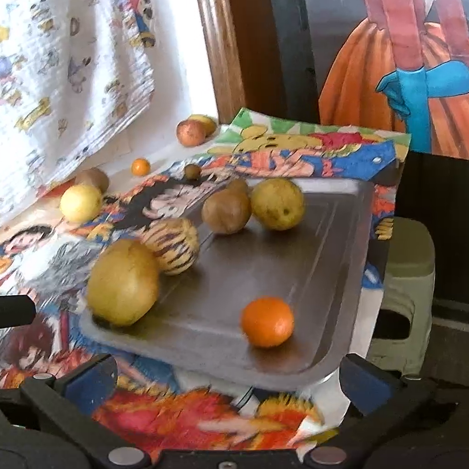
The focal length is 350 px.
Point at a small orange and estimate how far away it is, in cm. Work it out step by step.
Pixel: (266, 323)
Endpoints: (256, 299), (279, 345)
Span in pixels = √((279 − 256)² + (345 − 299)²) = 51 px
Real span ≈ 3.1 cm
Depth = focal length × real span / span in pixels = 350 × 3.1 / 51 = 21.3 cm
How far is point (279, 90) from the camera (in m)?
0.820
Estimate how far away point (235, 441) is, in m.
0.164
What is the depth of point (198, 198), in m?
0.445
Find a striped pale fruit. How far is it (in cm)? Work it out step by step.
Pixel: (171, 241)
Endpoints: (160, 220), (190, 267)
Span in pixels = √((190 − 160)² + (267 − 220)²) = 56 px
Real span ≈ 4.7 cm
Depth = focal length × real span / span in pixels = 350 × 4.7 / 56 = 29.4 cm
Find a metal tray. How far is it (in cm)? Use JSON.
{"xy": [312, 264], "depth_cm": 28.3}
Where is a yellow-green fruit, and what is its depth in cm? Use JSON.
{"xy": [122, 291], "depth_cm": 23.7}
